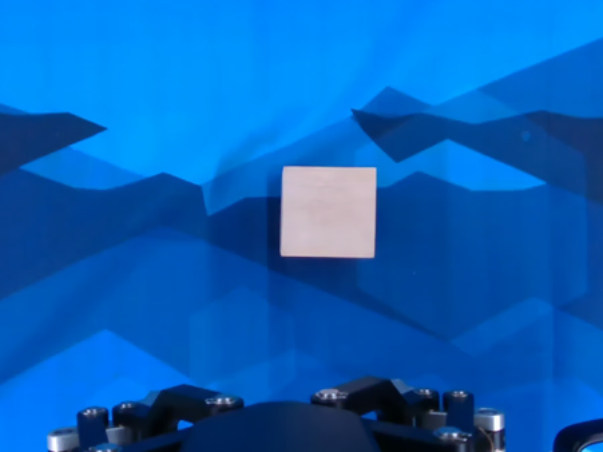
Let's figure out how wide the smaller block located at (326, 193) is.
Best guess: 6 cm.
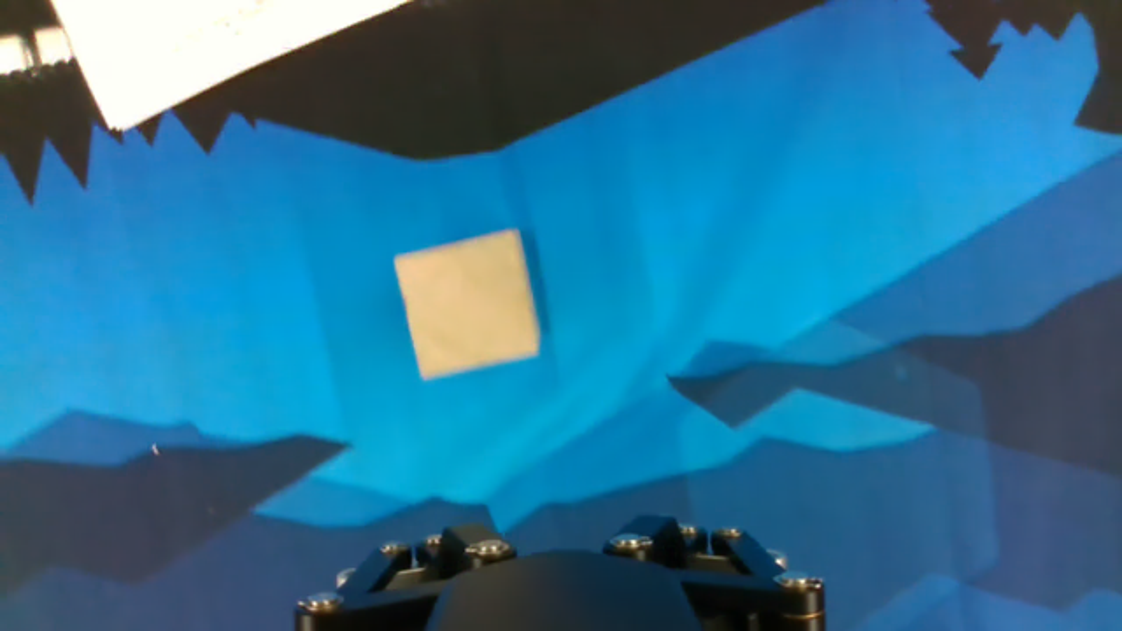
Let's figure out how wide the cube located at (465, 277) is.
Best guess: 6 cm.
